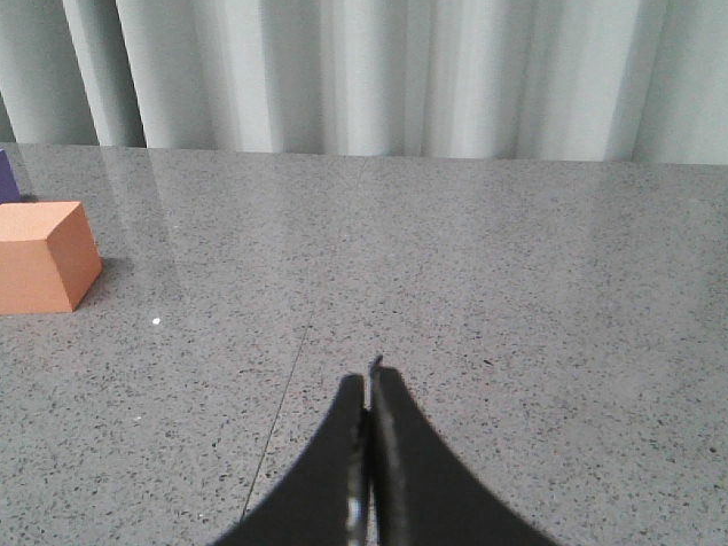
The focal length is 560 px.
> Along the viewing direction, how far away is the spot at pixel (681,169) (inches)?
24.5 inches.
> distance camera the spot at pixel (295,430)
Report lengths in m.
0.315 meters.
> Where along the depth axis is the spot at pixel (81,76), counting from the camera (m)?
0.655 meters.
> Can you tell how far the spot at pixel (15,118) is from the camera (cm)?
72.2 centimeters.
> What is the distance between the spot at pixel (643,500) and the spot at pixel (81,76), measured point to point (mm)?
687 millimeters.
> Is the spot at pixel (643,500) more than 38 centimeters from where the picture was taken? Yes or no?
No.
